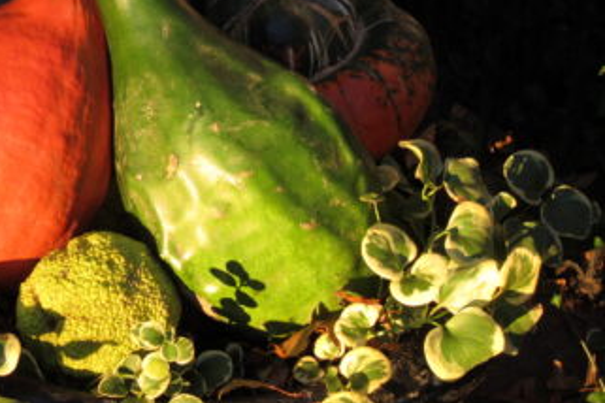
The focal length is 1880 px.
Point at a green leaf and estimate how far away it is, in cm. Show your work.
Pixel: (462, 343)
Edges: (428, 364), (496, 322)
Size in pixels = √((496 - 428)² + (364 - 322)²) = 80 px
True size ≈ 6.0 cm
Distance = focal length × true size / size in pixels = 1880 × 6.0 / 80 = 141.0 cm
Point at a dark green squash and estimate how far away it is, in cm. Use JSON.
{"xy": [340, 49], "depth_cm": 180.2}
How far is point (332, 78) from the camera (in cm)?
175.7
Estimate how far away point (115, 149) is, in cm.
155.7
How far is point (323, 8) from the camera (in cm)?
179.8
